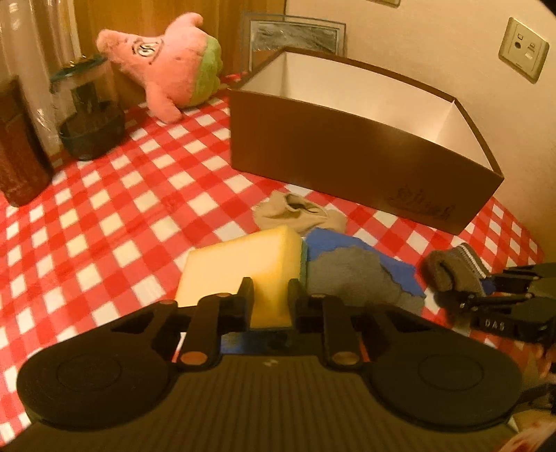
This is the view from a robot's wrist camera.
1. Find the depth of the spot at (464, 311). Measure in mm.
It's roughly 191 millimetres from the lens.
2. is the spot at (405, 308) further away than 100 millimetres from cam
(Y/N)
Y
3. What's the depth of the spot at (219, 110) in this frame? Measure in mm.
Looks like 442 millimetres.
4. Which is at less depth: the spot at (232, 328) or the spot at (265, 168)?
Should be the spot at (232, 328).
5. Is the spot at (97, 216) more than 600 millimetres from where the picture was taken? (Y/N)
N
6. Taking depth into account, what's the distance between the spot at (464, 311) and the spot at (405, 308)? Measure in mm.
Estimated: 65 millimetres.
